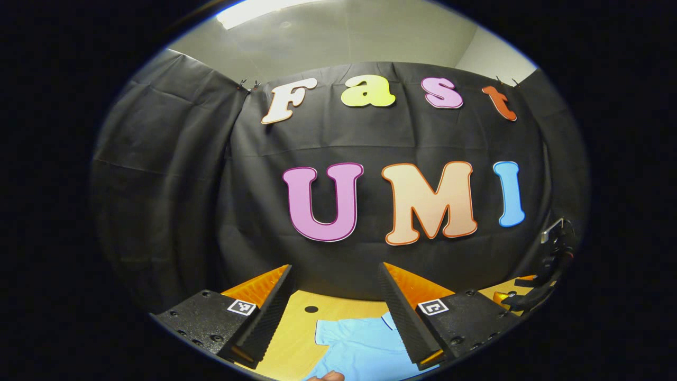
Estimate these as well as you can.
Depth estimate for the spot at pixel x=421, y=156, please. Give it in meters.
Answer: 0.515 m
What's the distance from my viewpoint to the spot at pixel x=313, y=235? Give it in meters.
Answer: 0.590 m
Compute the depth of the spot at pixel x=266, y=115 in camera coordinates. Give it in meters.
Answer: 0.733 m
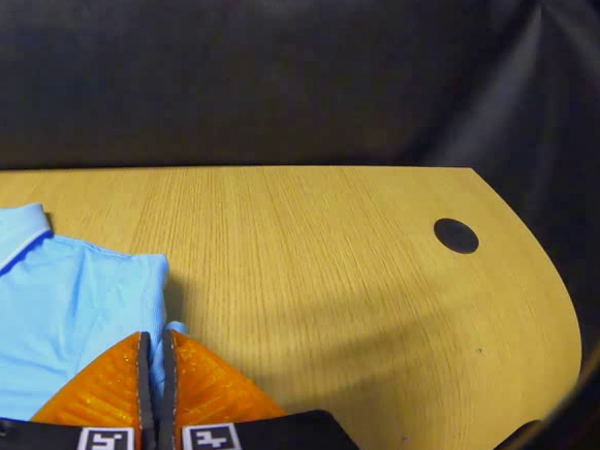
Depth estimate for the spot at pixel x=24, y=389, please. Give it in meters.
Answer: 0.126 m
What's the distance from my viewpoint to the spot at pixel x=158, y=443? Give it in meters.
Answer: 0.066 m
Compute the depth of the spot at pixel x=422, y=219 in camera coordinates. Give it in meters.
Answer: 0.333 m
